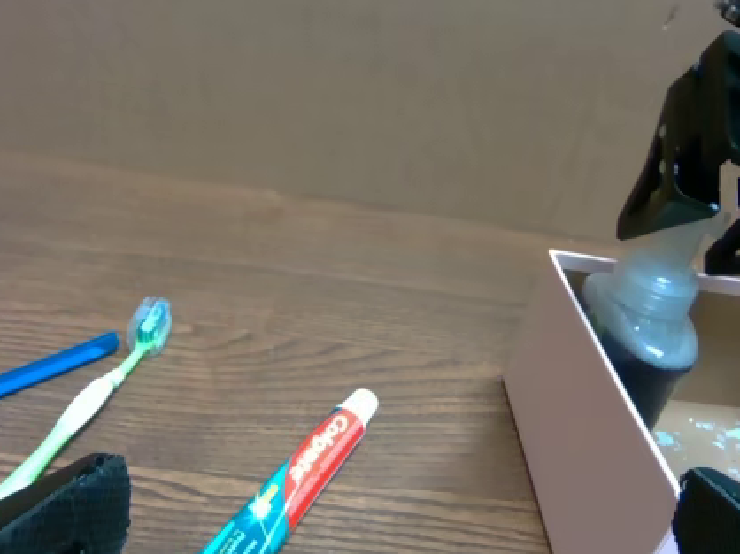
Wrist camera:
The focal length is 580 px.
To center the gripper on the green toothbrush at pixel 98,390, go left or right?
left
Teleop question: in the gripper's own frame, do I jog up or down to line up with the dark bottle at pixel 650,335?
down
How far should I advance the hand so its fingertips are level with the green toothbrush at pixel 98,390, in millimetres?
about 185 millimetres
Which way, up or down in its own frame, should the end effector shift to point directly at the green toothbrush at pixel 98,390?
down
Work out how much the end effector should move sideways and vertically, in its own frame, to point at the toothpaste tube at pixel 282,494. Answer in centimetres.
6 centimetres left, then 14 centimetres down
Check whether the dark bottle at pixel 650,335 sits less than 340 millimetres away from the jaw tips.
yes
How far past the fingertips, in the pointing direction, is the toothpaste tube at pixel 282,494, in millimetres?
about 129 millimetres
